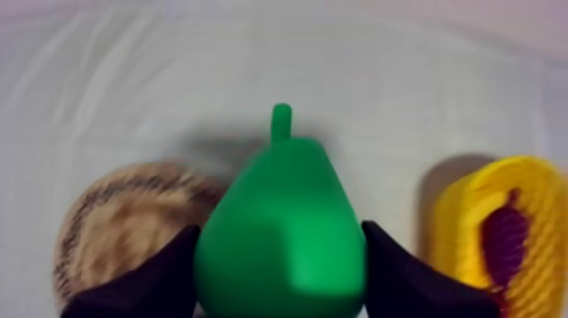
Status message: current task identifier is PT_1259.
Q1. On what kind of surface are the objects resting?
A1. The objects are on a pale, whitish surface that shows some creases.

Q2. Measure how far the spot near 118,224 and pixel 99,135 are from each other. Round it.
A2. About 12 cm

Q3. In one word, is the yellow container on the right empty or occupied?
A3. Occupied

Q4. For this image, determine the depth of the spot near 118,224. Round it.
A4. About 35 cm

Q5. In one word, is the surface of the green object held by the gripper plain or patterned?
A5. Plain

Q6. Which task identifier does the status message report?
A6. Task identifier PT_1259

